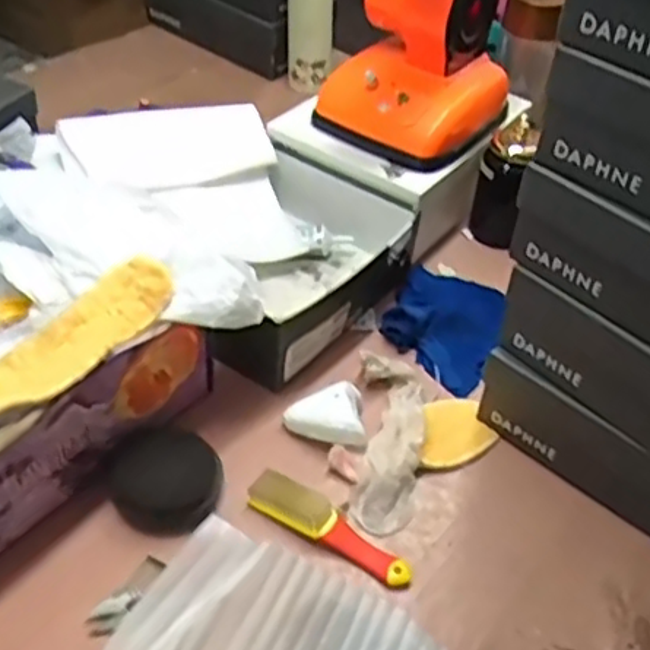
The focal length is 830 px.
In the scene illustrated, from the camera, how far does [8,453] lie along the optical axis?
627 mm

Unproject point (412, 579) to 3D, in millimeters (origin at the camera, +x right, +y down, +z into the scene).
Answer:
(74, 214, 697)

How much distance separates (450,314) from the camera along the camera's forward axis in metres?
0.884

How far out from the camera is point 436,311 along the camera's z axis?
0.880 m

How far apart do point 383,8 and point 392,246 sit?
0.958 feet

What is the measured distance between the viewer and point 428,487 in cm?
76.5

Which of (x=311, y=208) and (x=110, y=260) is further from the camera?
(x=311, y=208)

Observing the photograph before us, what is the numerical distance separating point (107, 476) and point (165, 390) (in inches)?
3.49

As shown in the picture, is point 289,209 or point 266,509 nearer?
point 266,509

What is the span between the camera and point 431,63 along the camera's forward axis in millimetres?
938

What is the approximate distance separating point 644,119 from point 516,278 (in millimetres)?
188

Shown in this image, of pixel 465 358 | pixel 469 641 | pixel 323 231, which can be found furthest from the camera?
pixel 323 231

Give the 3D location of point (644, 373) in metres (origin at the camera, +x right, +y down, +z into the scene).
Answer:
(0.255, 0.039, 0.650)

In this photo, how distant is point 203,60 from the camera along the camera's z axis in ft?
4.329

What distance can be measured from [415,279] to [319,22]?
477 mm

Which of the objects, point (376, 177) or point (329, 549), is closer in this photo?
point (329, 549)

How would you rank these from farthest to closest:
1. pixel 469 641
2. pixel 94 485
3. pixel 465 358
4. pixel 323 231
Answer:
pixel 323 231 → pixel 465 358 → pixel 94 485 → pixel 469 641

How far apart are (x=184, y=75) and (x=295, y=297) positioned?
564 mm

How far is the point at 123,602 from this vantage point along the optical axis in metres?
0.666

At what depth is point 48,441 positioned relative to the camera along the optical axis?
662mm

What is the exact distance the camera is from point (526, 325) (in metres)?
0.724

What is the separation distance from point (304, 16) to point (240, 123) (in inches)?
12.03

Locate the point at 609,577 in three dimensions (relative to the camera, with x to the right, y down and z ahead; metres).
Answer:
(0.244, 0.216, 0.702)
